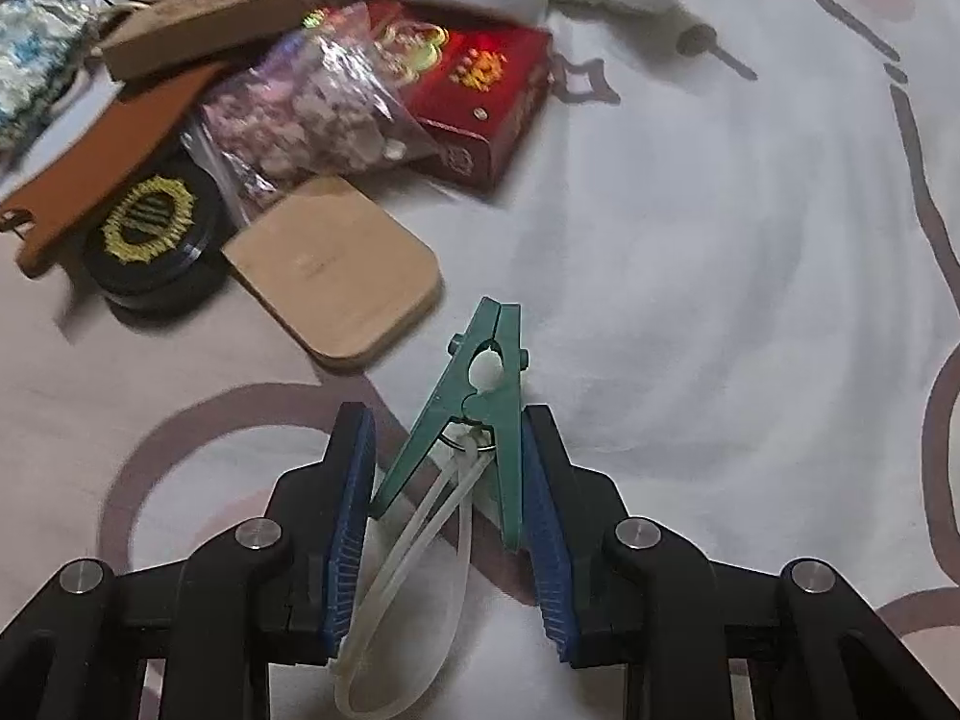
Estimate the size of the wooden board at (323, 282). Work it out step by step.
Actual span ≈ 4.3 cm
Edges: (280, 324), (392, 217)
Apparent span = √((392 − 280)² + (324 − 217)²) = 155 px
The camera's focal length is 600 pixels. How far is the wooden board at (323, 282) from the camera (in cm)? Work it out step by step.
Distance = focal length × actual span / apparent span = 600 × 4.3 / 155 = 16.6 cm
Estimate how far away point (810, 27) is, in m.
0.21
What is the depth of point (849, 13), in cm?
21.5
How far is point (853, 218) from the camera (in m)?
0.16
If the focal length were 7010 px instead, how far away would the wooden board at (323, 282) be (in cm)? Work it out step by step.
Distance = focal length × actual span / apparent span = 7010 × 4.3 / 155 = 194.5 cm
